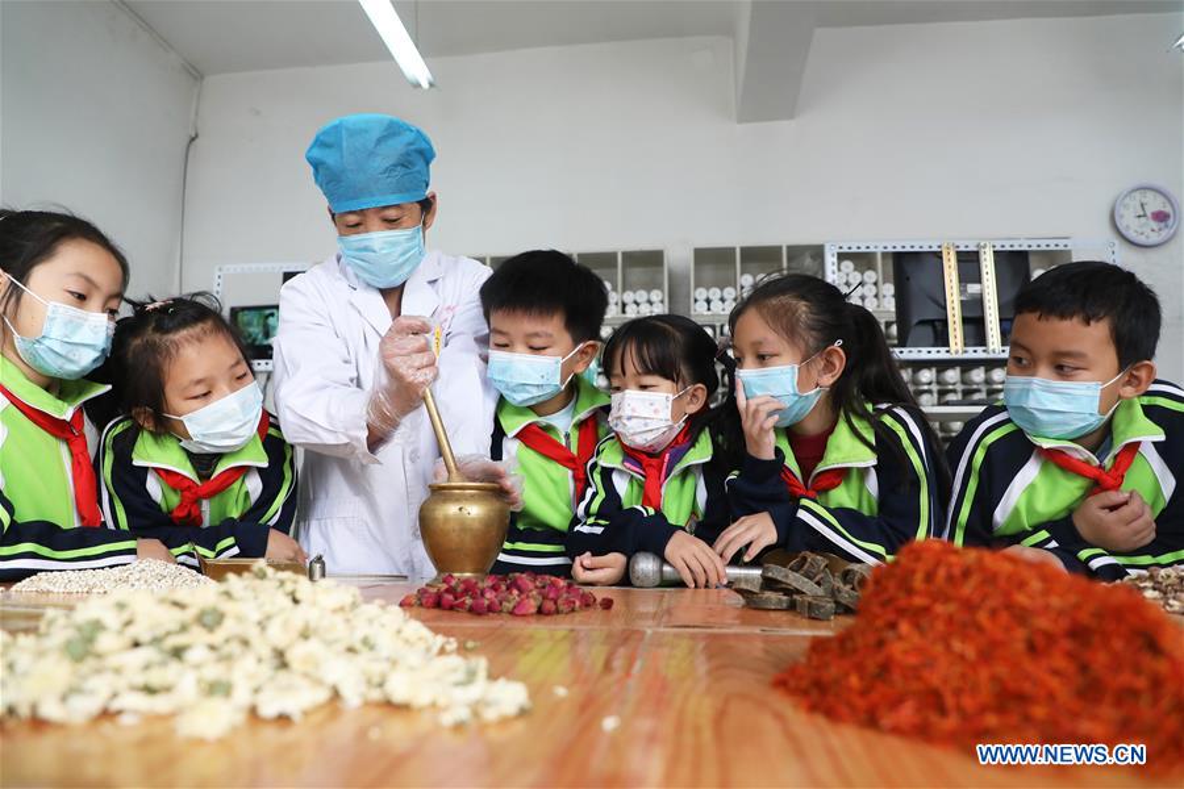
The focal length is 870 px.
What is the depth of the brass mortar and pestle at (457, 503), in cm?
128.8
